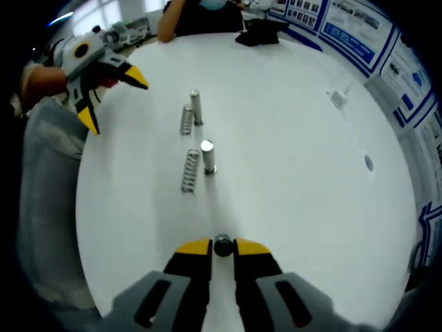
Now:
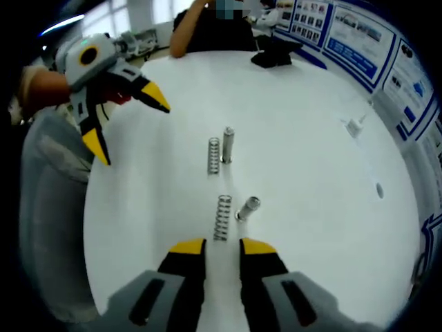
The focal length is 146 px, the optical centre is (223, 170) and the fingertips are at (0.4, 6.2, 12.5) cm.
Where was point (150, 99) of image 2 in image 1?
[132, 80]
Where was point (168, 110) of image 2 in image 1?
[147, 87]
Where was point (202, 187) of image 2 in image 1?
[177, 151]
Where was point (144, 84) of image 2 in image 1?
[127, 68]
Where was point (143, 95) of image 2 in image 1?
[127, 77]
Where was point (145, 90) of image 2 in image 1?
[128, 73]
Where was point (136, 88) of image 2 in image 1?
[121, 72]
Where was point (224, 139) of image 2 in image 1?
[192, 101]
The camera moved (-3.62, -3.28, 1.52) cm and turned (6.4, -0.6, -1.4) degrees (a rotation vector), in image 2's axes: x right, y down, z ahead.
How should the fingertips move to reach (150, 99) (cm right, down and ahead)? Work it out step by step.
Match in image 1: (132, 80)
Lens distortion: too large to triangulate
Depth ≈ 14.1 cm
Right of the camera ≈ -8.6 cm
Down from the camera ≈ -8.3 cm
From the fingertips = (right, down, depth) − fingertips = (-8.6, -8.3, 14.1) − (0.4, 6.2, 12.5) = (-9.0, -14.5, 1.6) cm
Between the fingers? no
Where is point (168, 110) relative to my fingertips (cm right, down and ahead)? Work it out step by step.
Match in image 1: (147, 87)
Lens distortion: too large to triangulate
Depth ≈ 14.9 cm
Right of the camera ≈ -6.3 cm
Down from the camera ≈ -7.0 cm
From the fingertips = (right, down, depth) − fingertips = (-6.3, -7.0, 14.9) − (0.4, 6.2, 12.5) = (-6.7, -13.2, 2.4) cm
Between the fingers? no
